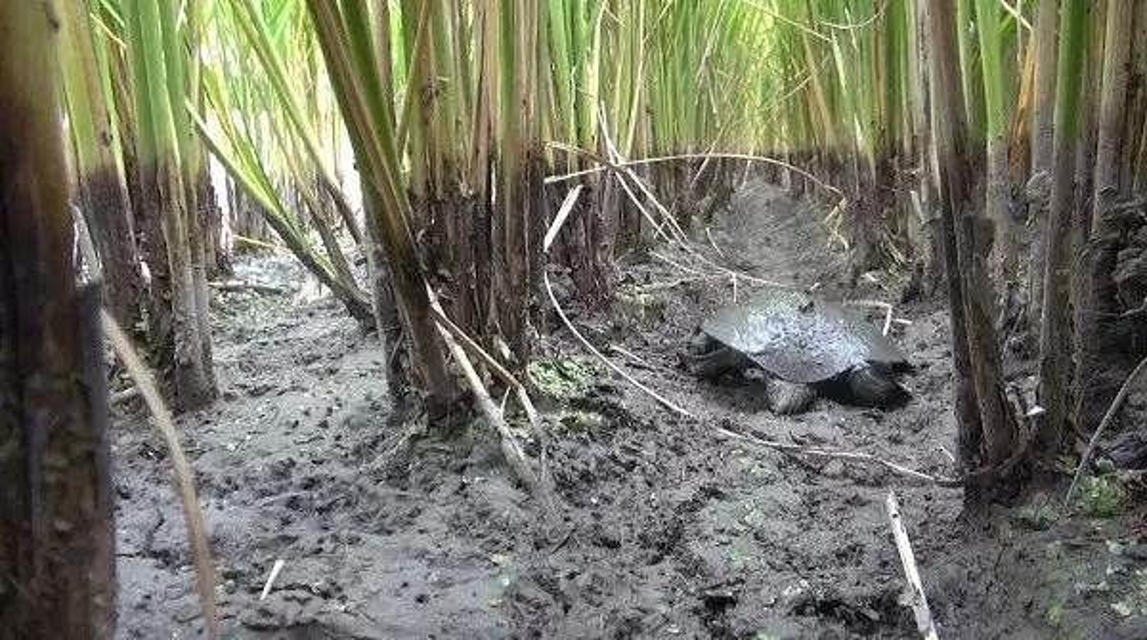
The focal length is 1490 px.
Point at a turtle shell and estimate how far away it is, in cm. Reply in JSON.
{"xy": [801, 337], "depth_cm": 112.6}
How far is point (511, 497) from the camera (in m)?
0.785
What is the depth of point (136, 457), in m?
0.835
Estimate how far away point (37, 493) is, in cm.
53.5
